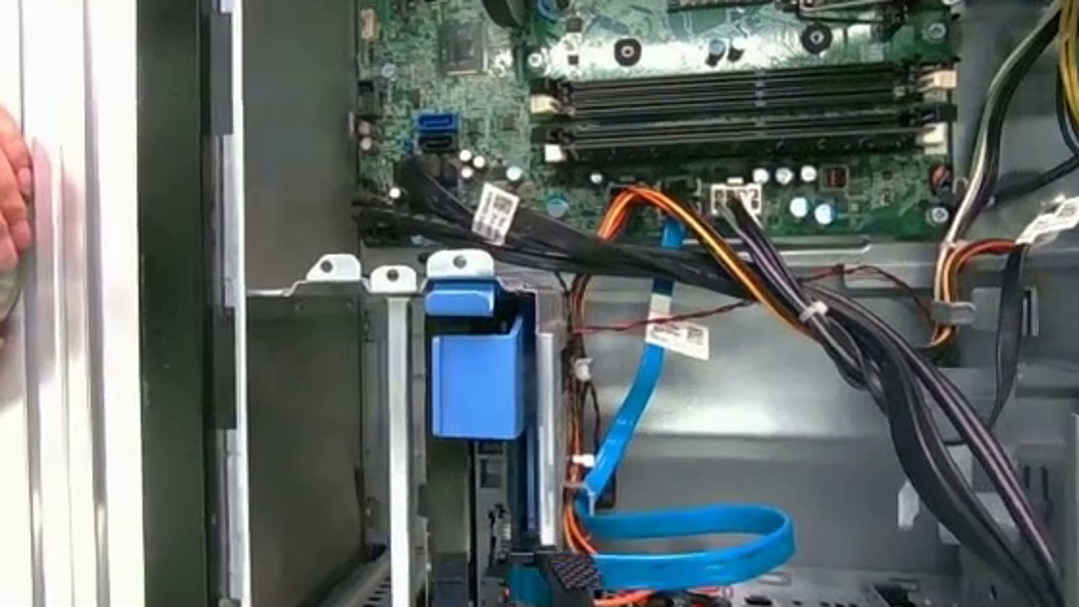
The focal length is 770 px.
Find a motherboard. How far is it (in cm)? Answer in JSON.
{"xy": [690, 10], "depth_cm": 32.0}
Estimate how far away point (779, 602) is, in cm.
30.7
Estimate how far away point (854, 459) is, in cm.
32.6
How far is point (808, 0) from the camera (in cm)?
31.0
